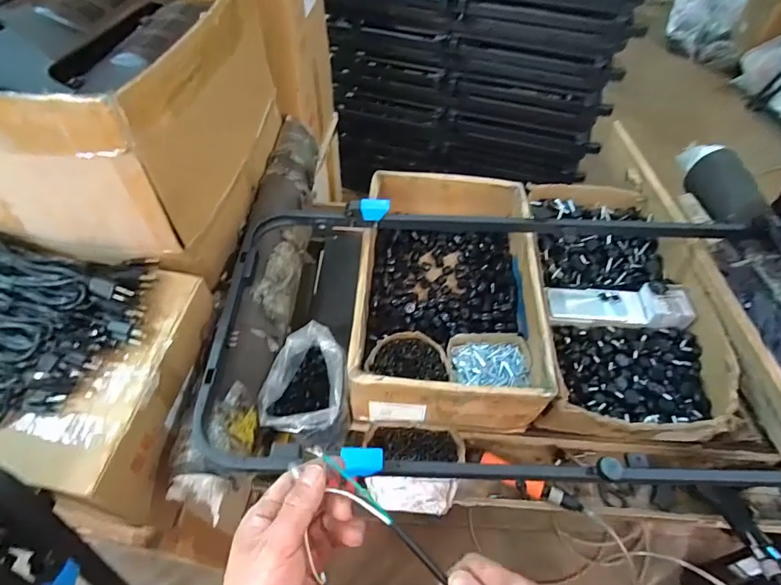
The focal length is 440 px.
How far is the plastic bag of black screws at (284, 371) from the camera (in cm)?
80.8
